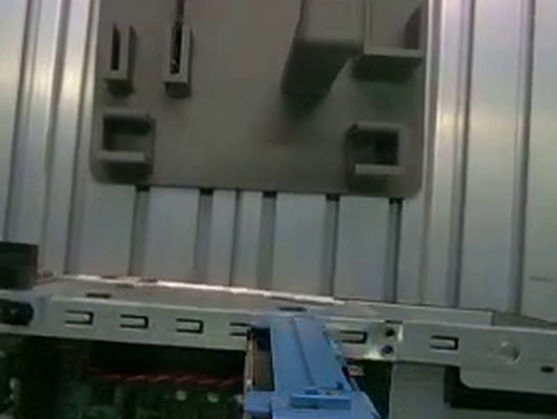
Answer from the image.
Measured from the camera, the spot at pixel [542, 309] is 497 millimeters away.
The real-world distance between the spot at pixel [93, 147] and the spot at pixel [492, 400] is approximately 254 millimeters.
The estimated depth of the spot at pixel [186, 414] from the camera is 466 millimeters.
